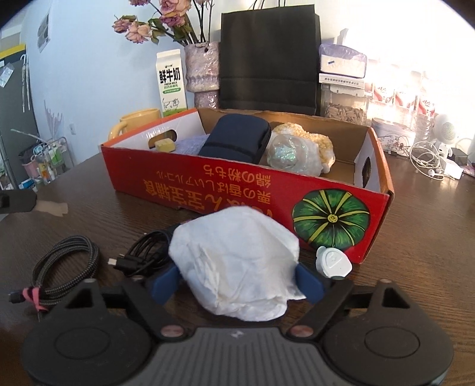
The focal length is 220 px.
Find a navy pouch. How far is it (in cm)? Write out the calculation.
Pixel: (234, 139)
Edges: (210, 133), (268, 141)
Span in pixels = √((268 - 210)² + (141 - 133)²) = 59 px
True span ≈ 7.0 cm
Distance = focal length · true span / span in pixels = 220 · 7.0 / 59 = 26.1 cm
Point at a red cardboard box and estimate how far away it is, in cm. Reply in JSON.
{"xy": [207, 190], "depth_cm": 19.6}
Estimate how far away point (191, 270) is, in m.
0.117
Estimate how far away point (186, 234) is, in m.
0.133
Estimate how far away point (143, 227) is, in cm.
21.7
